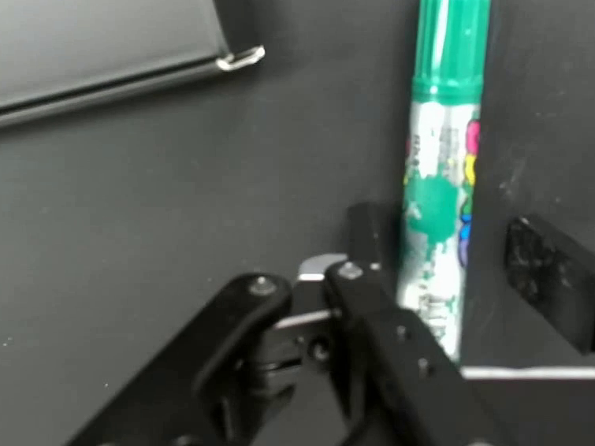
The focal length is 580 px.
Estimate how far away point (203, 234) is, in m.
0.175
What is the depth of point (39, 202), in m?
0.176
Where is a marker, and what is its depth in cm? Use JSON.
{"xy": [444, 152], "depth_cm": 14.3}
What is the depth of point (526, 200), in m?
0.162
